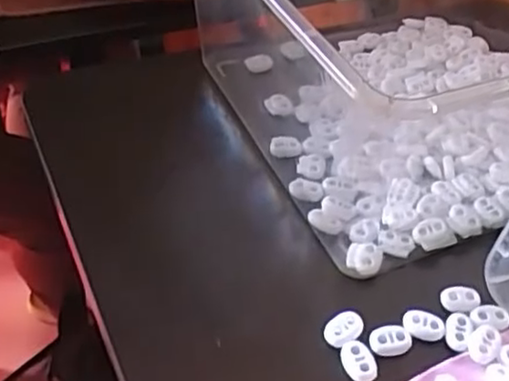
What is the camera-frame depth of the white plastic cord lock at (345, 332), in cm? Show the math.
Opposite edges: (324, 339), (362, 318)
True span parallel to the image plane ~ 2.3 cm
Span in pixels = sqrt((362 - 324)**2 + (339 - 318)**2) = 43 px
Focal length ~ 650 px
Distance from the camera = focal length * true span / span in pixels = 650 * 2.3 / 43 = 34.8 cm
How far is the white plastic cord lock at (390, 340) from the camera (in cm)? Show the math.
Opposite edges: (368, 340), (412, 340)
True span parallel to the image plane ~ 2.3 cm
Span in pixels = 412 - 368 = 44 px
Distance from the camera = focal length * true span / span in pixels = 650 * 2.3 / 44 = 34.0 cm
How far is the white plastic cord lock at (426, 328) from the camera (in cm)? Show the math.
Opposite edges: (402, 320), (445, 332)
True span parallel to the image plane ~ 2.4 cm
Span in pixels = sqrt((445 - 402)**2 + (332 - 320)**2) = 45 px
Distance from the camera = focal length * true span / span in pixels = 650 * 2.4 / 45 = 34.7 cm
